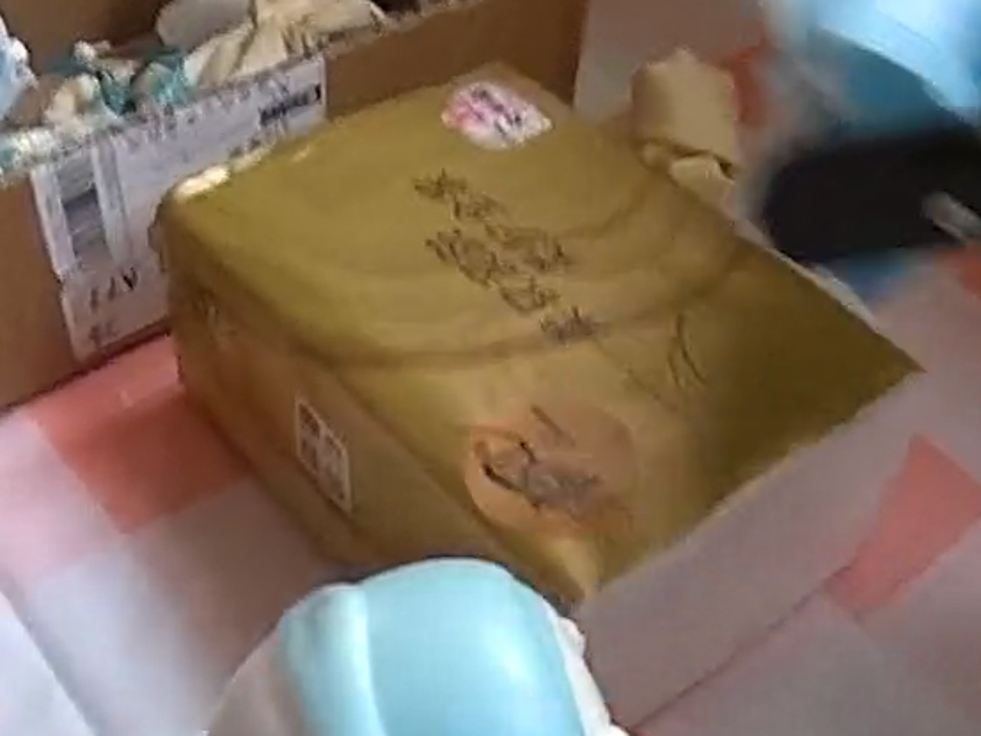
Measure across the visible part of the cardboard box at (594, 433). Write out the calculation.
Physical size ~ 15.0 cm
Opposite edges: (227, 170), (815, 592)
Size in pixels = sqrt((815 - 227)**2 + (592 - 170)**2) = 724 px
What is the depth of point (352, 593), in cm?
14.0
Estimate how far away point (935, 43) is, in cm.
16.4
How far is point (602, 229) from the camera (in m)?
0.261
